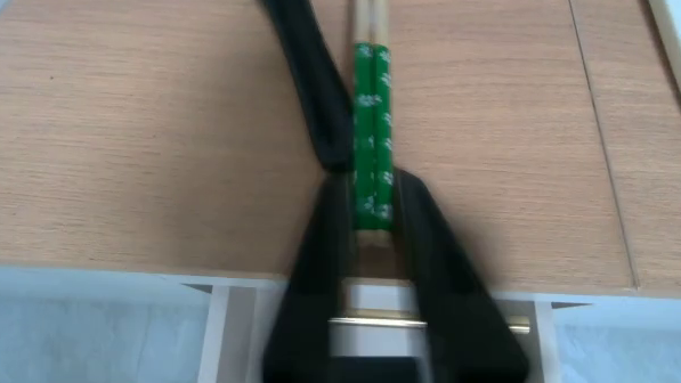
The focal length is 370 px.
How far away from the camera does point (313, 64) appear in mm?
161

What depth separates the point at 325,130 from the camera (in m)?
0.153

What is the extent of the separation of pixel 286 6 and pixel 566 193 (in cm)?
15.2

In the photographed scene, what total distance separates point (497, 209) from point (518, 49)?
0.089 m

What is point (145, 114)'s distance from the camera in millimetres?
173

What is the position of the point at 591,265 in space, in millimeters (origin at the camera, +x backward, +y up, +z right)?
(-154, -31, 105)

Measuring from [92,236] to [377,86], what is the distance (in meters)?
0.131

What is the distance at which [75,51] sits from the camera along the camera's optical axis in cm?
18.1

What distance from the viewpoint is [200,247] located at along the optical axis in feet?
0.494

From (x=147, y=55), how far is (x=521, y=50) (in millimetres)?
188

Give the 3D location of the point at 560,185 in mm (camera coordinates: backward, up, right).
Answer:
(-165, 3, 99)

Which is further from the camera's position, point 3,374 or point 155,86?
point 3,374

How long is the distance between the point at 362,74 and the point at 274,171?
5.6cm

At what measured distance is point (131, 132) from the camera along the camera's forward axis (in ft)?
0.554

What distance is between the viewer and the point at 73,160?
0.534 ft

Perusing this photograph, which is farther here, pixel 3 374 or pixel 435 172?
pixel 3 374

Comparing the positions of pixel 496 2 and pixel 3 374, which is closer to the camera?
pixel 496 2

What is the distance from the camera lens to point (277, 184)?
16.1 cm

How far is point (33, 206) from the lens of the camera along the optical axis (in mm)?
154

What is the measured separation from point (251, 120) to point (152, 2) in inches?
3.46

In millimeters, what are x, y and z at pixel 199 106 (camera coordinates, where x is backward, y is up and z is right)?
(-175, 40, -66)
